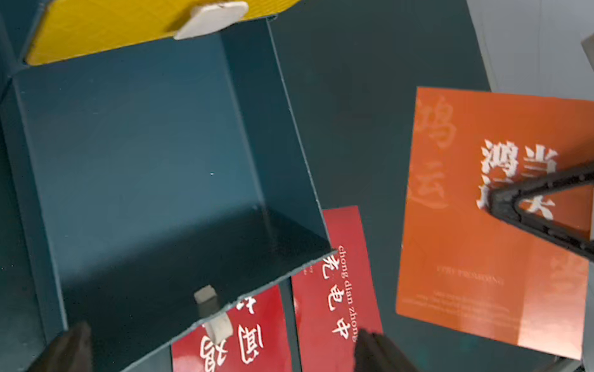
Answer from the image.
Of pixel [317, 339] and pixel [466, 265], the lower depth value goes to pixel [466, 265].
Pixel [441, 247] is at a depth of 29.6 cm.
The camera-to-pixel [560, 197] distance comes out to 28.5 cm.
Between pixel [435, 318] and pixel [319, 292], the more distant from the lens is pixel [319, 292].
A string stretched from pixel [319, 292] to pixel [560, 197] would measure 18.4 cm.
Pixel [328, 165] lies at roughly 41.0 cm from the camera.
